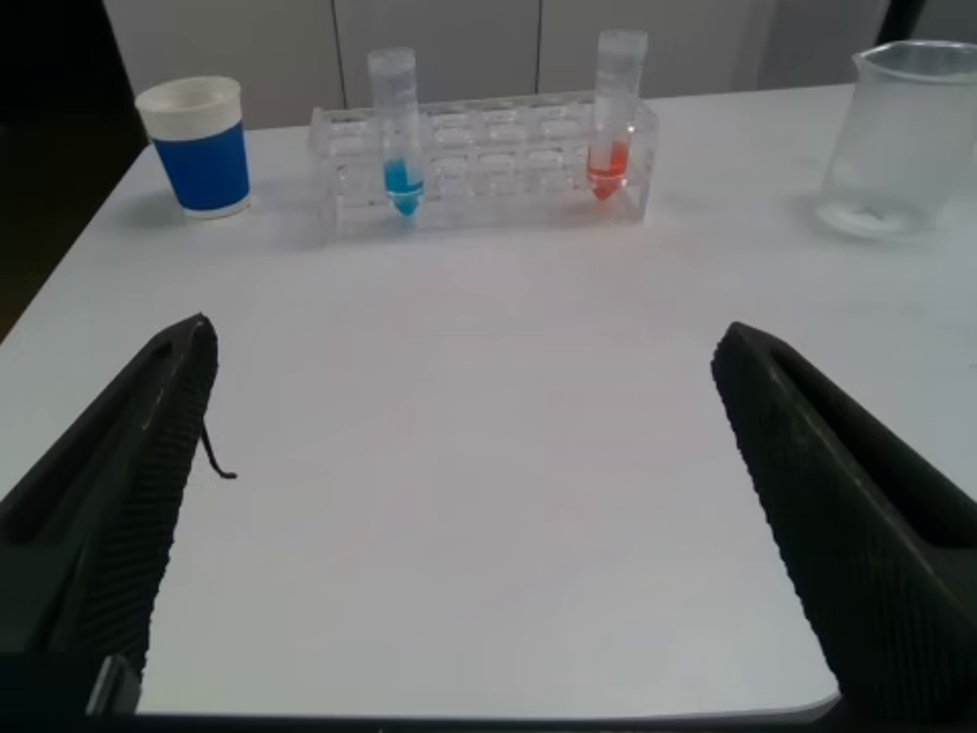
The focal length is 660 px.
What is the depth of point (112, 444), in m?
0.087
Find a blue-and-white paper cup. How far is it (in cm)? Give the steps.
Pixel: (192, 110)
Edges: (186, 80), (200, 216)
Apparent span = sqrt((200 - 186)**2 + (216 - 80)**2) = 137 px
True span ~ 10.6 cm
Depth = focal length * true span / apparent span = 660 * 10.6 / 137 = 51.1 cm
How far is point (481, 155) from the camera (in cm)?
46.1
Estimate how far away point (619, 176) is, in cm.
46.4
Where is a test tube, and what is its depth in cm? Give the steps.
Pixel: (389, 60)
Edges: (390, 49), (403, 215)
Apparent span = sqrt((403 - 390)**2 + (215 - 49)**2) = 167 px
True span ~ 11.1 cm
Depth = focal length * true span / apparent span = 660 * 11.1 / 167 = 43.9 cm
